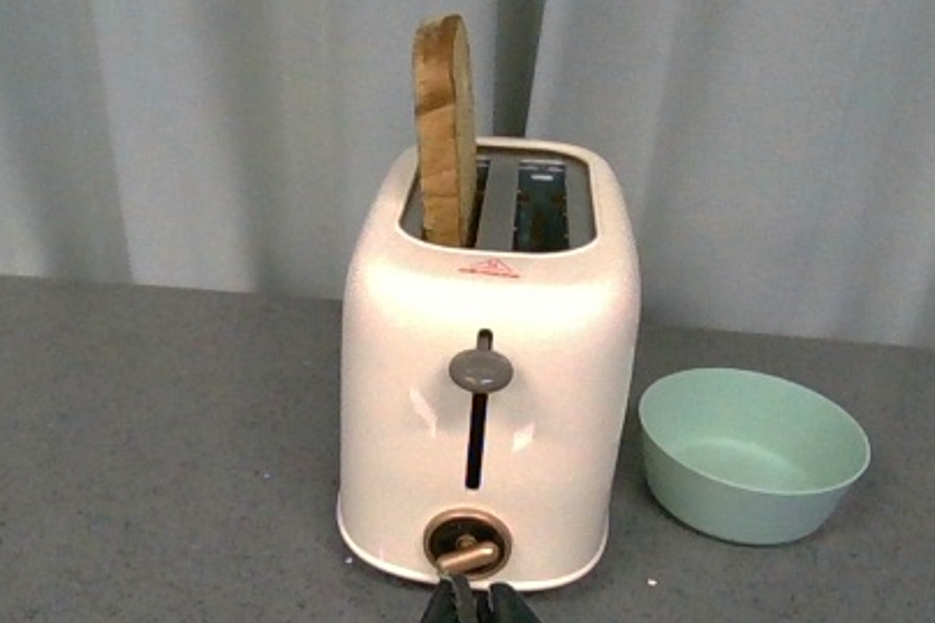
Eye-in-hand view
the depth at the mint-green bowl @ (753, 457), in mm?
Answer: 544 millimetres
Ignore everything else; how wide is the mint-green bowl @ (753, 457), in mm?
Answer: 116 millimetres
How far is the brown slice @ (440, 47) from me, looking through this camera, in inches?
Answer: 15.4 inches
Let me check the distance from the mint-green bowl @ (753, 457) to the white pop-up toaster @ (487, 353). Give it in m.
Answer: 0.274 metres
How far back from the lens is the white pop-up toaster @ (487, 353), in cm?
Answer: 34.3 centimetres
